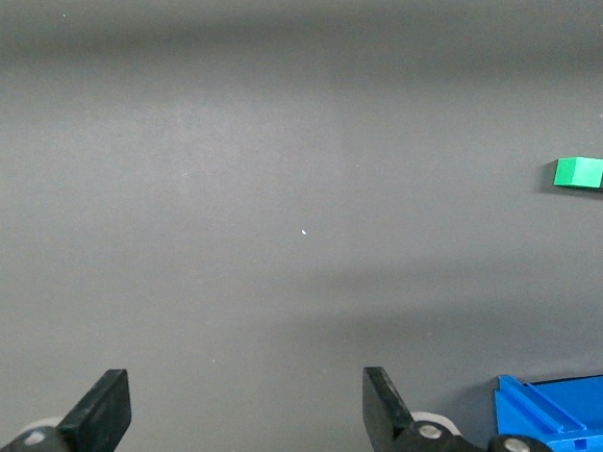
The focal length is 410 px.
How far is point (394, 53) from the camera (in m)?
0.518
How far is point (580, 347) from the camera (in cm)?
56.8
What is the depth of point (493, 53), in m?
0.515
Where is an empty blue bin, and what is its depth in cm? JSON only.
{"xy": [551, 416], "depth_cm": 47.1}
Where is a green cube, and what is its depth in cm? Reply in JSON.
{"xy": [579, 173], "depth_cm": 50.3}
